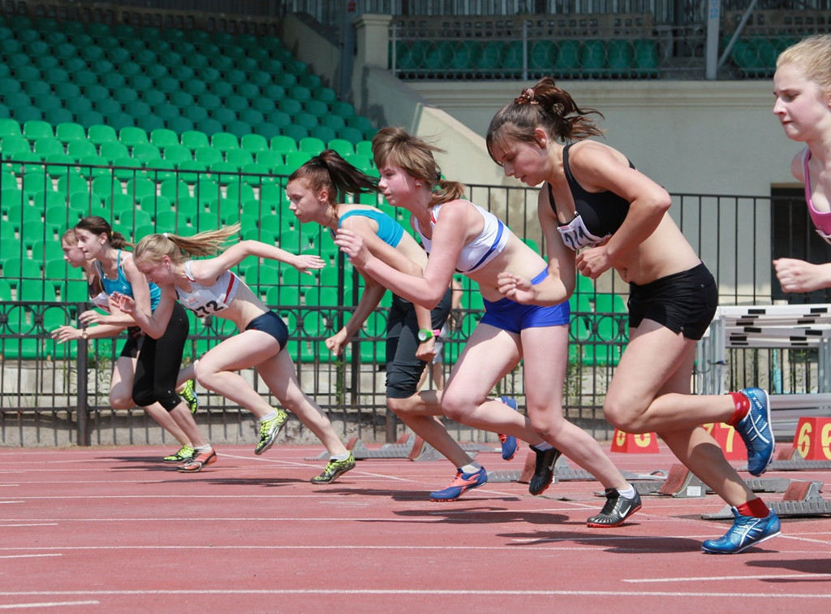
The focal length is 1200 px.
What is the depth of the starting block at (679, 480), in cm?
619.9
